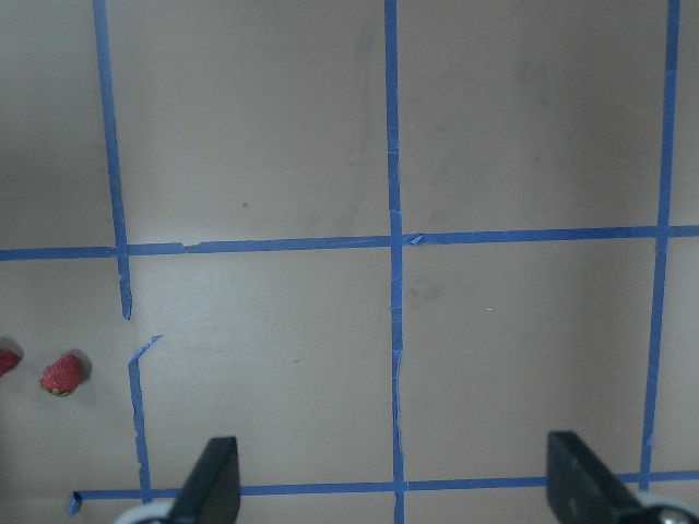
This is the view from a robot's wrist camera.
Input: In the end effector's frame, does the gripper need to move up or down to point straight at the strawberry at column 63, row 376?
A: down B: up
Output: A: down
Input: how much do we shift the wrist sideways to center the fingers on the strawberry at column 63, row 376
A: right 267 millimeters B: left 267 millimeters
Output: B: left 267 millimeters
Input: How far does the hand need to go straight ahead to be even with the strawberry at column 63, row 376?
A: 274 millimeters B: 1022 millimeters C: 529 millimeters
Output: A: 274 millimeters
